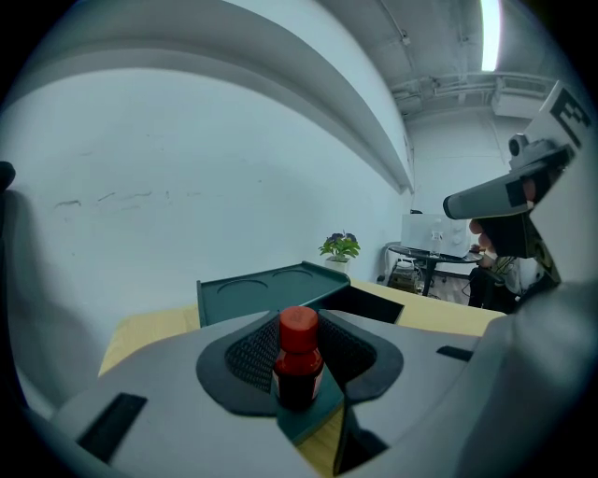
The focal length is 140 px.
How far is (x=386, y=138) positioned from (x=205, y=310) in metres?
1.20

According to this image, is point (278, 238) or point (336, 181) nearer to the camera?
point (278, 238)

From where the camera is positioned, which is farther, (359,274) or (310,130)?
(359,274)

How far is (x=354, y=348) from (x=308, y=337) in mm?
38

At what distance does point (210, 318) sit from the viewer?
14.0cm

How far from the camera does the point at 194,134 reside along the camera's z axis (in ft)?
0.76

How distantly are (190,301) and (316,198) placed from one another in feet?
1.65

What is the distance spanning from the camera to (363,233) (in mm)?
835

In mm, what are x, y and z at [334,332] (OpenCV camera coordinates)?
(25, 64, 85)

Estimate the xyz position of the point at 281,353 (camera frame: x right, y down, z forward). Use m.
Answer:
(-0.013, 0.092, 0.096)

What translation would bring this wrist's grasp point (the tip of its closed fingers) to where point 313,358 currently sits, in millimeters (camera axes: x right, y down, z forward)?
(5, 44, -14)

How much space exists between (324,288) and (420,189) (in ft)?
10.04

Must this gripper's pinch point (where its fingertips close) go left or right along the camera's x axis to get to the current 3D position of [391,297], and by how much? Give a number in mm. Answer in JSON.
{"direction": "right", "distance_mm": 233}

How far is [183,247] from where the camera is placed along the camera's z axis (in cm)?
25.3

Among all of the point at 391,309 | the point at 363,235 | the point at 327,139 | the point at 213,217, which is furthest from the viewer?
the point at 363,235

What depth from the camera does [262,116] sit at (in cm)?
33.4

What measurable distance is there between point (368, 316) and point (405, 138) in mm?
2547

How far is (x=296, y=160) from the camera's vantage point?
43.7 centimetres

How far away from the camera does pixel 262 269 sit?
0.39 m

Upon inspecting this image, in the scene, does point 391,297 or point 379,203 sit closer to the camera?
point 391,297

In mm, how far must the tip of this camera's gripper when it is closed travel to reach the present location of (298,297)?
101

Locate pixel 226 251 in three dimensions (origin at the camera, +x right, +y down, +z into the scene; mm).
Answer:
(-172, 28, 319)

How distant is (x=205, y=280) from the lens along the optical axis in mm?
288

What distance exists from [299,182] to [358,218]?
478mm

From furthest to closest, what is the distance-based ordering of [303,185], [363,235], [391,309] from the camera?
[363,235] → [303,185] → [391,309]

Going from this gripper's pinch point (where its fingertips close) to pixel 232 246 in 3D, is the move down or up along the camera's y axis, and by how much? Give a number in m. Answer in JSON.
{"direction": "up", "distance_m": 0.037}

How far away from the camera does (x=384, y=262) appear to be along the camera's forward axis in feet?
4.17
